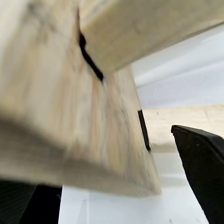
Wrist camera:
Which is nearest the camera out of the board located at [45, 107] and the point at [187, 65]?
The board located at [45, 107], I think.

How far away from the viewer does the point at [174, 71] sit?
Approximately 19.1 cm.

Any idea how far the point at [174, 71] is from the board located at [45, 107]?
That's roughly 19.2 cm.

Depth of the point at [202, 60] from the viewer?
Estimated at 18.5 cm.

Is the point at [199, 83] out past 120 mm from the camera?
yes

